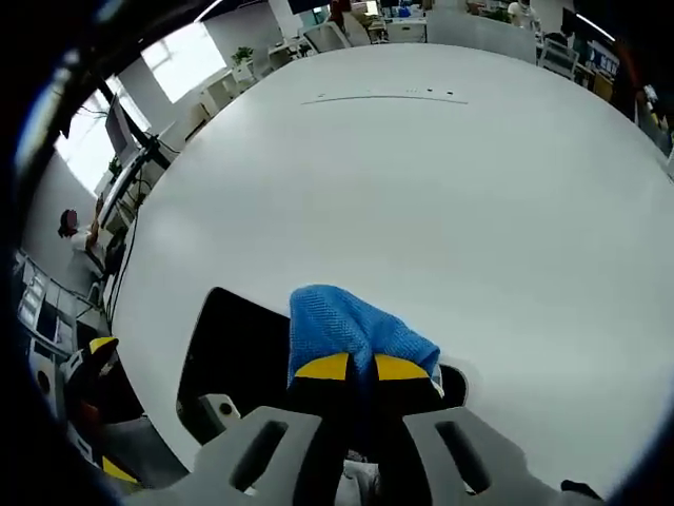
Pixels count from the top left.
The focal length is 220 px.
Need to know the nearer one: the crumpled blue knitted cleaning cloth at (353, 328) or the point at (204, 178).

the crumpled blue knitted cleaning cloth at (353, 328)

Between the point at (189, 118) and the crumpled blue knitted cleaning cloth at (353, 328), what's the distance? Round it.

Around 491 centimeters.

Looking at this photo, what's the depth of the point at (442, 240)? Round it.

About 16 centimeters.

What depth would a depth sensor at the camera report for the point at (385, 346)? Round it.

Roughly 11 centimeters from the viewpoint.

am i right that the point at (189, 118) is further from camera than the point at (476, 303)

Yep

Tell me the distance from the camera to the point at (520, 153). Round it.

18 centimeters or so.

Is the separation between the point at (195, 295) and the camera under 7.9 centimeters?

Nope

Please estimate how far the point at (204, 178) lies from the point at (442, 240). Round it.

About 38 centimeters apart.

